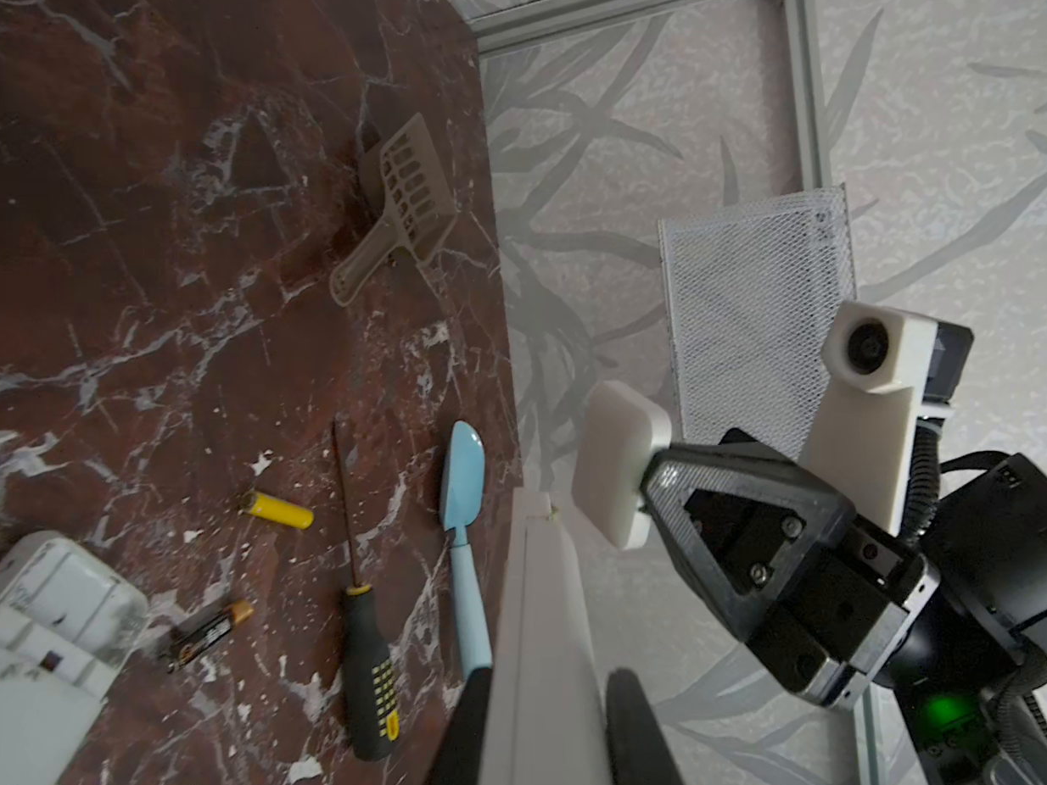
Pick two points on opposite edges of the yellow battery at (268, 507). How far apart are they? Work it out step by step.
True size ≈ 4.0 cm
Endpoints: (243, 500), (313, 521)
Size in the image = √((313 - 243)² + (521 - 500)²) = 73 px
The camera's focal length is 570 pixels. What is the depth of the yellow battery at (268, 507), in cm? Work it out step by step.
Depth = focal length × true size / size in the image = 570 × 4.0 / 73 = 31.2 cm
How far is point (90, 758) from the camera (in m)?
0.210
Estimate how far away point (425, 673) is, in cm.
43.8
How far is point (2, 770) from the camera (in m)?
0.170
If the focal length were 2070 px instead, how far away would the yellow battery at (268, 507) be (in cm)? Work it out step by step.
Depth = focal length × true size / size in the image = 2070 × 4.0 / 73 = 113.4 cm
